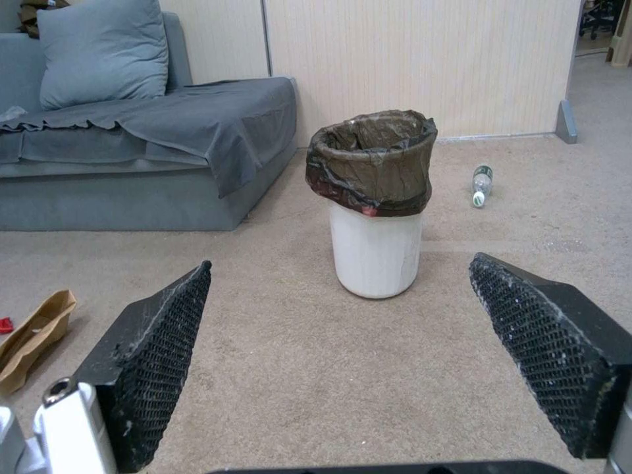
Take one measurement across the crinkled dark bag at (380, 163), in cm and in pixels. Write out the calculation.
True span ≈ 24.3 cm
Edge pixels: (306, 163), (429, 163)
Span in the image = 429 − 306 = 123 px
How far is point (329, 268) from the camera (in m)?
0.804
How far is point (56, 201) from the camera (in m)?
1.106
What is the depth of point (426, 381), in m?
0.512
